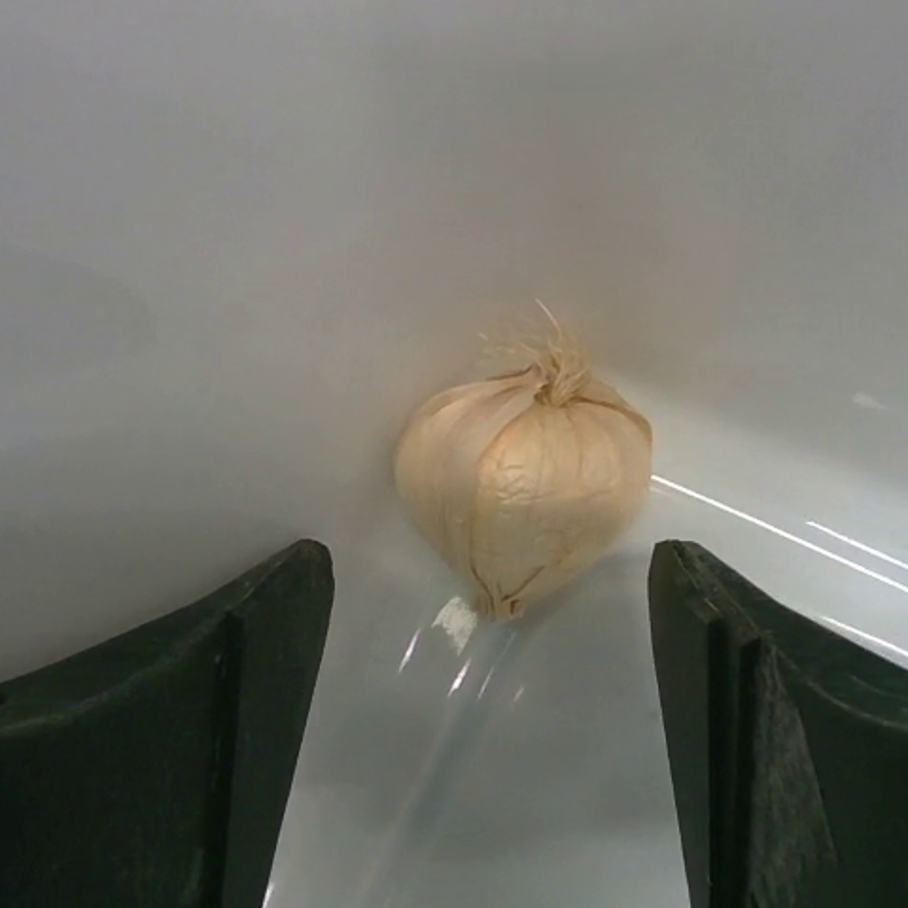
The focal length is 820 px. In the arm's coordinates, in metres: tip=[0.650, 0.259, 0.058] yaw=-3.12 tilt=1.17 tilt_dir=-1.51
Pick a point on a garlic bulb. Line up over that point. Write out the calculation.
Garlic bulb: at (523, 462)
Spot straight below the gripper: (487, 557)
Offset right in the image ≈ 0.007 m
Offset up in the image ≈ 0.016 m
Image right, in the arm's axes = (cos(yaw), sin(yaw)) = (cos(-3.12), sin(-3.12)) = (-1.000, -0.022)
Image up, in the arm's axes = (-sin(yaw), cos(yaw)) = (0.022, -1.000)
Move = offset right * image right + offset up * image up = 0.007 * (-1.000, -0.022) + 0.016 * (0.022, -1.000) = (-0.007, -0.016) m
New position = tip + move = (0.650, 0.259) + (-0.007, -0.016) = (0.643, 0.243) m
Length of the move = sqrt((-0.007)^2 + (-0.016)^2) = 0.017 m
Lined up before the move (within 0.02 m)? 0.017 < 0.02, so yes
